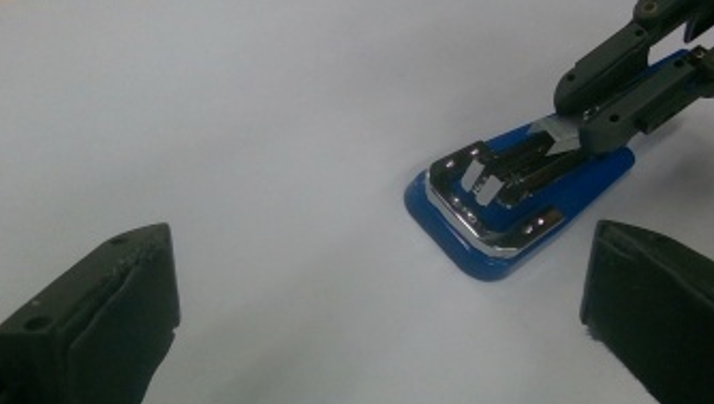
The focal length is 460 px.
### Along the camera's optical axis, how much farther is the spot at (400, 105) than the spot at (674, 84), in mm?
Roughly 86 mm.

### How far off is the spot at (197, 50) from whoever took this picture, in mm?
The camera is 243 mm from the spot at (197, 50).

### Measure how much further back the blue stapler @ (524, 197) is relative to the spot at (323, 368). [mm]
Approximately 38 mm.

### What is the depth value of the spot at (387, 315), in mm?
173 mm, roughly.

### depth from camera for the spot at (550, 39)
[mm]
Around 340 mm.

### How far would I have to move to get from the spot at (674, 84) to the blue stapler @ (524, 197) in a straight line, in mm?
My estimate is 63 mm.

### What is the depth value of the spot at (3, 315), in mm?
The depth is 140 mm.

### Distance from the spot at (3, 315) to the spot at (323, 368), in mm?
I get 105 mm.

